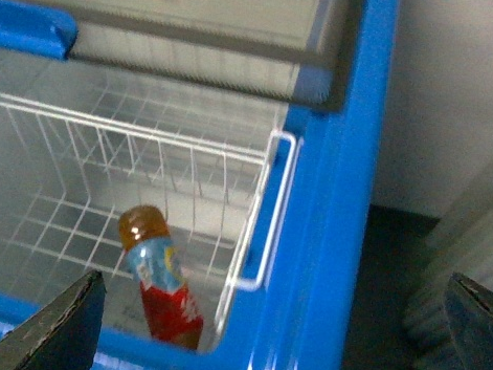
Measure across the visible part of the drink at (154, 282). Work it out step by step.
Actual span ≈ 5.0 cm
Edge pixels: (139, 288), (180, 272)
Apparent span = √((180 − 139)² + (288 − 272)²) = 44 px
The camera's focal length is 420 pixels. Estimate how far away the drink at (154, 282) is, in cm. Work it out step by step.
Distance = focal length × actual span / apparent span = 420 × 5.0 / 44 = 47.7 cm
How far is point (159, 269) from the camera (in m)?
0.470
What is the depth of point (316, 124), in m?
0.329
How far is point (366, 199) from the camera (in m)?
0.267
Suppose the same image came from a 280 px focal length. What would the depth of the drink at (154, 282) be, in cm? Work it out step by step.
Distance = focal length × actual span / apparent span = 280 × 5.0 / 44 = 31.8 cm
